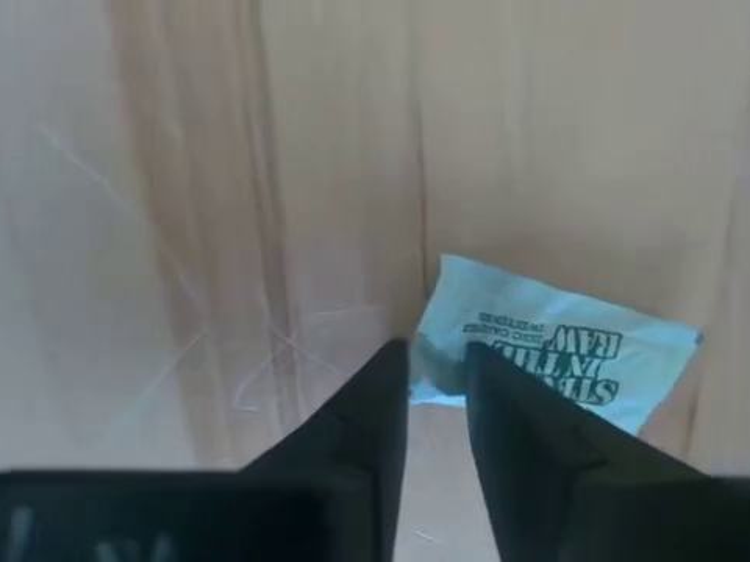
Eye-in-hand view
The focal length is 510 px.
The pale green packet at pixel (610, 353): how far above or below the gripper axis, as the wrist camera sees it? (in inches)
up: 0.4 in
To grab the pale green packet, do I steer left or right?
right
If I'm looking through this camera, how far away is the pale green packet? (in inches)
~3.8 in
